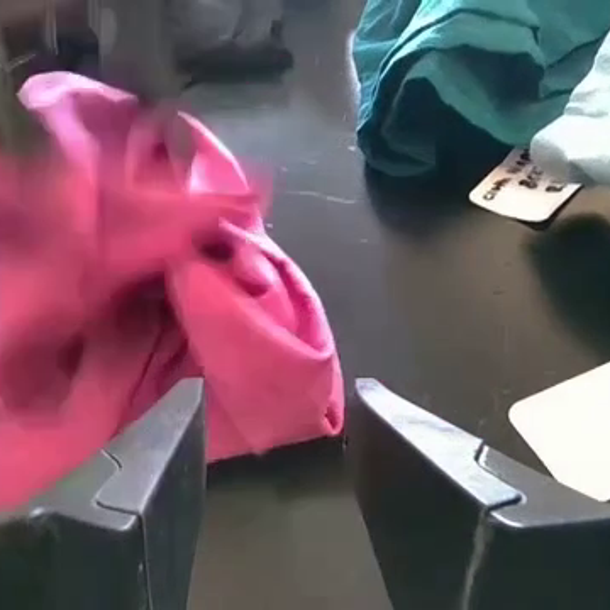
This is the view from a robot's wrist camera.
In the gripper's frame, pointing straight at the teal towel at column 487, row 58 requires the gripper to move up.
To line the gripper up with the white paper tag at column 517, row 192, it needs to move 4.5 in right.
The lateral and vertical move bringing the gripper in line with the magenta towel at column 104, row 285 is 1.9 in left and 0.1 in up.
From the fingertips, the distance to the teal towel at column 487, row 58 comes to 8.2 in.
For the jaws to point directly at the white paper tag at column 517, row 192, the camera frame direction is up.
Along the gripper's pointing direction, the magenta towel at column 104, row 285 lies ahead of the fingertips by 2.5 in.
